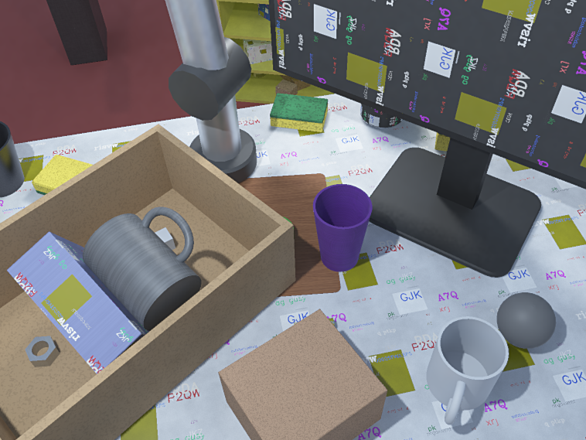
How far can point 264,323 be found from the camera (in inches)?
30.38

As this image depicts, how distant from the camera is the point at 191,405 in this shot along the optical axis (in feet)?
2.32

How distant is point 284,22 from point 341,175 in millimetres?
245

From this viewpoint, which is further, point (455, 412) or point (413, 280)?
point (413, 280)

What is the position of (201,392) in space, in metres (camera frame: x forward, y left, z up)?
(0.716, 0.108, -0.204)

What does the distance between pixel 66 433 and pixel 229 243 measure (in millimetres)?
334

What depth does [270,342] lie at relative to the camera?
2.176 ft

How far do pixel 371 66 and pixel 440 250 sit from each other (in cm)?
26.4

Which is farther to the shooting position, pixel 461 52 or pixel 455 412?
pixel 461 52

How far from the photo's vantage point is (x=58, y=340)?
2.494 feet

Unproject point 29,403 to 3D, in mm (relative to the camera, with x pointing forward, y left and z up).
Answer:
(710, 308, -215)

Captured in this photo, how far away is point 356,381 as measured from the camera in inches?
24.91

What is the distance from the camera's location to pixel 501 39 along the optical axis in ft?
2.14

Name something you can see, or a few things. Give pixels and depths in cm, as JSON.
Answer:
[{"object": "box", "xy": [76, 301], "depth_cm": 65.3}, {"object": "monitor", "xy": [463, 90], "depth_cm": 72.2}, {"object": "mug", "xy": [143, 265], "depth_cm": 64.1}, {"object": "ball", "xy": [526, 320], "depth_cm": 69.7}]

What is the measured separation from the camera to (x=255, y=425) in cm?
60.6

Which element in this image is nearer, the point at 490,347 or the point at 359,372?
the point at 359,372

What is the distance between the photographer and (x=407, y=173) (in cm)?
91.4

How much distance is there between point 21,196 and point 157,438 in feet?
1.48
